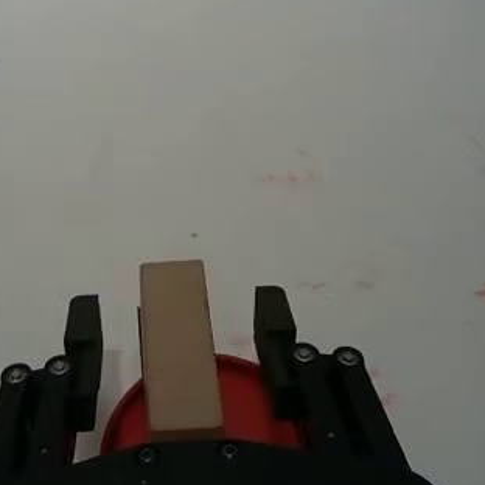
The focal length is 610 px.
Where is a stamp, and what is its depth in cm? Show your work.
Position in the image: (179, 345)
Edges: (142, 355), (213, 346)
Apparent size = sqrt((213 - 142)^2 + (355 - 346)^2) = 72 px
Real size: about 1.8 cm
Distance = focal length * real size / apparent size = 610 * 1.8 / 72 = 15.2 cm
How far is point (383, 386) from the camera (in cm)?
18.9
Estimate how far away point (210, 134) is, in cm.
26.9
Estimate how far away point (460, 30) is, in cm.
32.5
